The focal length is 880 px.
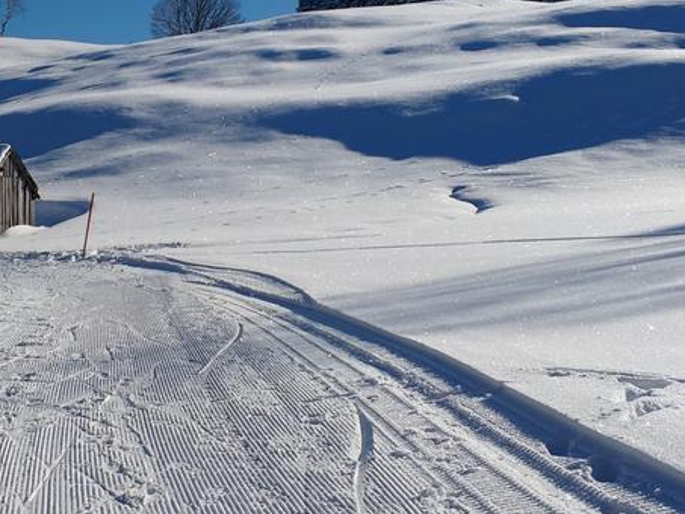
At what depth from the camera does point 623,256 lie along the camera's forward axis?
1309 centimetres

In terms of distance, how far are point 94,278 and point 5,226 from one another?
1341cm

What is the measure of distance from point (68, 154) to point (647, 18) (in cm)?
3749

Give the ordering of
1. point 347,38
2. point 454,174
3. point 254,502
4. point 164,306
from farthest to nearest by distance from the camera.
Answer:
point 347,38, point 454,174, point 164,306, point 254,502

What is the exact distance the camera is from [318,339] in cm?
941

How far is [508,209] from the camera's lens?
2591 centimetres

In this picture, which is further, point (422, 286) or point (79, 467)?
point (422, 286)

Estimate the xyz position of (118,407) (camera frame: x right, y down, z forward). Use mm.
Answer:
(-1762, 1177, 6872)

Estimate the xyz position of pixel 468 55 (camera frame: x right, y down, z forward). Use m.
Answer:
(7.44, -12.31, 54.16)

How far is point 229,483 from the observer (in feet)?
17.2

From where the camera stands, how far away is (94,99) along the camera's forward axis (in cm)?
4622

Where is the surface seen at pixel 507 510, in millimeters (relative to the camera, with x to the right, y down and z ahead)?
(793, 1258, 4892)

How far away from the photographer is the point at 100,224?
28.4 m

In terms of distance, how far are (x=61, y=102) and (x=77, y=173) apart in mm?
12152

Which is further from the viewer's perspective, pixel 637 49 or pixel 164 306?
pixel 637 49

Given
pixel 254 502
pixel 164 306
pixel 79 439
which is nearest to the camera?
pixel 254 502

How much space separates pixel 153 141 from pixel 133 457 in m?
36.2

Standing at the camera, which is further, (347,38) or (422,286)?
(347,38)

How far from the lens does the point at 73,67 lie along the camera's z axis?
63.1 m

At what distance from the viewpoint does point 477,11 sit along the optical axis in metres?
70.9

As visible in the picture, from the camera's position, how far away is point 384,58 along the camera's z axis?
5536 cm

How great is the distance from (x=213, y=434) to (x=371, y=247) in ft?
43.5

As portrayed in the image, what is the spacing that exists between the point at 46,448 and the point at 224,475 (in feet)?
4.38
